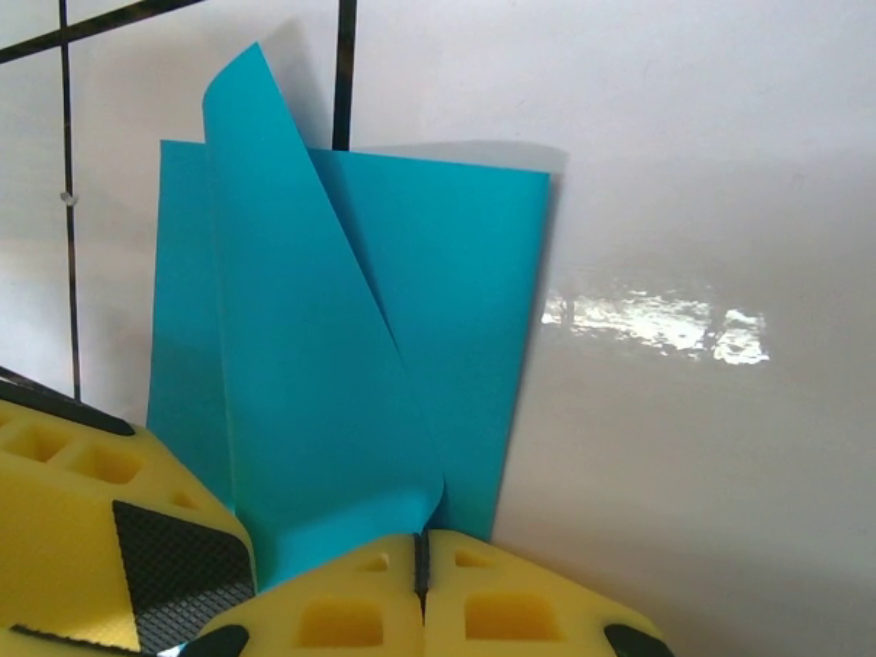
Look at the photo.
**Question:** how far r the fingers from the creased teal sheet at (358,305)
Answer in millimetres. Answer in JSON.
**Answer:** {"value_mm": 44}

